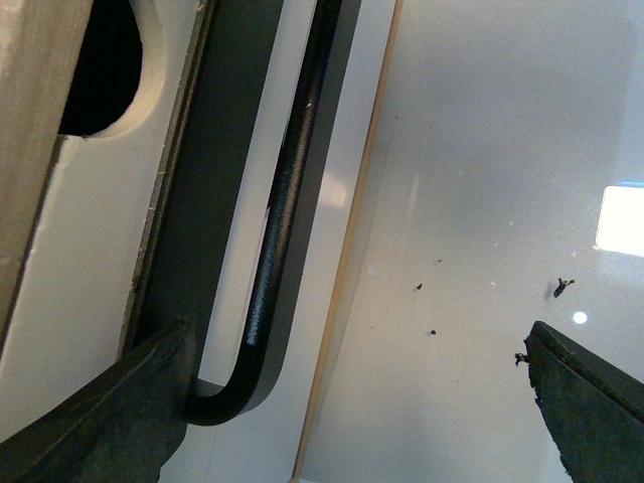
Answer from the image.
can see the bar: 1
